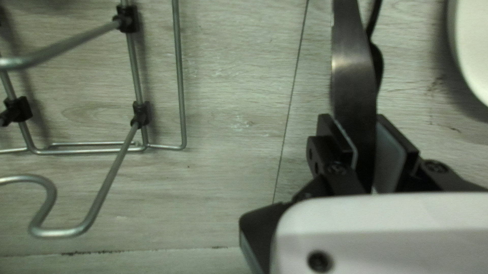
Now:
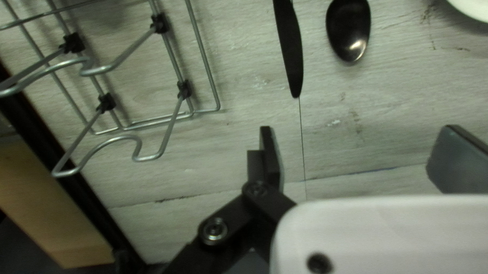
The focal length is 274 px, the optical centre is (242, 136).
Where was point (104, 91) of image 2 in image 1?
[18, 93]
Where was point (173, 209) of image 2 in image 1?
[87, 266]
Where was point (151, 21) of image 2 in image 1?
[115, 13]
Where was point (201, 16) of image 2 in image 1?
[187, 24]
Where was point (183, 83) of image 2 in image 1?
[142, 106]
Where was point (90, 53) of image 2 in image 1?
[7, 35]
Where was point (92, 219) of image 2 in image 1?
out of view
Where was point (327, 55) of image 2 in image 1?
[324, 107]
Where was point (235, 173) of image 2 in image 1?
[183, 228]
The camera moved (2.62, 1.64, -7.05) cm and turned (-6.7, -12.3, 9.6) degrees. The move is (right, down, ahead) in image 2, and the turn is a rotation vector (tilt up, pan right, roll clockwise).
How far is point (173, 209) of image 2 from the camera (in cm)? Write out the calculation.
In image 1: (87, 266)
Lens distortion: small
Without the rotation = (87, 266) rotated by (6.7, 12.3, -9.6) degrees = (180, 236)
Parallax in y = 236 - 209 = 27 px
Pixels from centre = 236 - 136 = 100 px
Depth = (focal length × move down - pixels from centre × move ahead) / parallax = (274 × 1.64 - 100 × (-7.05)) / 27 = (449.36 - (-705)) / 27 = 1154.36 / 27 = 42.8 cm
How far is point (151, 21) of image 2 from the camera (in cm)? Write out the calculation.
In image 1: (115, 13)
Lens distortion: small
Without the rotation = (115, 13) rotated by (6.7, 12.3, -9.6) degrees = (156, 2)
Parallax in y = 2 - 21 = -19 px
Pixels from centre = 2 - 136 = -134 px
Depth = (focal length × move down - pixels from centre × move ahead) / parallax = (274 × 1.64 - (-134) × (-7.05)) / (-19) = (449.36 - 944.7) / (-19) = -495.34 / (-19) = 26.1 cm
